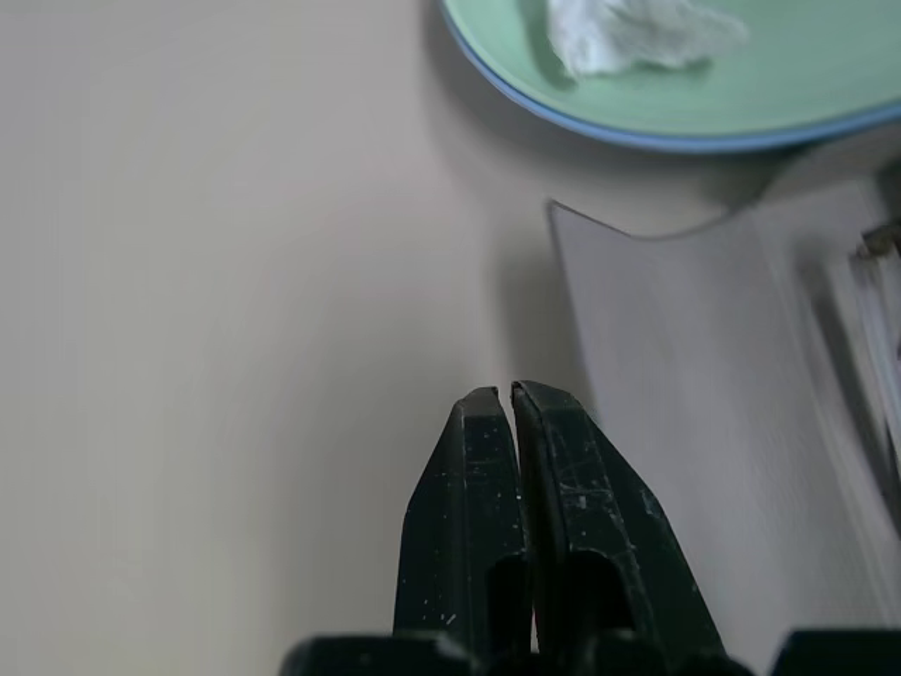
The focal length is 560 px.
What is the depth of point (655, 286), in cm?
15.0
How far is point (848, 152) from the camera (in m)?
0.136
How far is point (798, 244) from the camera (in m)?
0.145
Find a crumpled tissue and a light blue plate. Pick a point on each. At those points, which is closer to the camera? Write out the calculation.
Crumpled tissue: at (642, 30), depth ≈ 16.2 cm
Light blue plate: at (662, 138), depth ≈ 13.9 cm
Depths: 13.9 < 16.2
Closer: light blue plate
